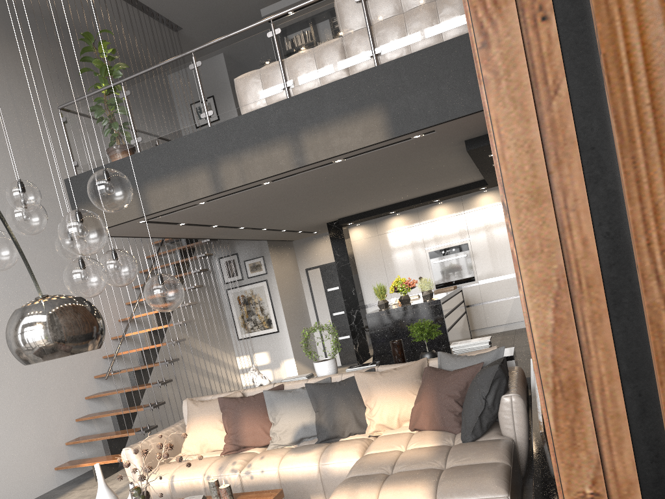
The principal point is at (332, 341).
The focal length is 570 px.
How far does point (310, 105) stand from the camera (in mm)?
4960

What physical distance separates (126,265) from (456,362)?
2395 millimetres

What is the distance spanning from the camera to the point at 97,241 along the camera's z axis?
2.87 m

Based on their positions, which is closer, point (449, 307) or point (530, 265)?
point (530, 265)

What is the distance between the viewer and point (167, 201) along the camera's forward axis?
556 centimetres

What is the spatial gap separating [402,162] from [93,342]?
4.60 meters

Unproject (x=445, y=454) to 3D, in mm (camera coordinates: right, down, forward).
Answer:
(691, 685, 3468)

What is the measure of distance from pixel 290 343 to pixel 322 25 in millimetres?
6229

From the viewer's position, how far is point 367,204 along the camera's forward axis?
8.47m

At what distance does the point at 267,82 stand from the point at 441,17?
1589 mm

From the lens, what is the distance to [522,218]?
0.58 meters

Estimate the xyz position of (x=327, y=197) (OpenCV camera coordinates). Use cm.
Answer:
(-6, -179, 708)

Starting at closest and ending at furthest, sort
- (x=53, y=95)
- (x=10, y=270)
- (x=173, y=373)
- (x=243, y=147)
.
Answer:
(x=243, y=147) → (x=10, y=270) → (x=53, y=95) → (x=173, y=373)

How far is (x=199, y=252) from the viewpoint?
10.3 metres

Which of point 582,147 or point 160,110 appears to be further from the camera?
point 160,110

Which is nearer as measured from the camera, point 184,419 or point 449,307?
point 184,419

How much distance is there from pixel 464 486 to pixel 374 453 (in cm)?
98

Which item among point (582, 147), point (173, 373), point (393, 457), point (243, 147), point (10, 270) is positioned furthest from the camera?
point (173, 373)

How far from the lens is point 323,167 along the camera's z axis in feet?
17.4

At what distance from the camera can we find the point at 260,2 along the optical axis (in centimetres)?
856

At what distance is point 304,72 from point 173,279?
2648 mm

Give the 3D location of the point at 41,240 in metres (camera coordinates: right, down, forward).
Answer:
(-3.58, -1.26, 7.01)

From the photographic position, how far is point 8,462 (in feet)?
19.9
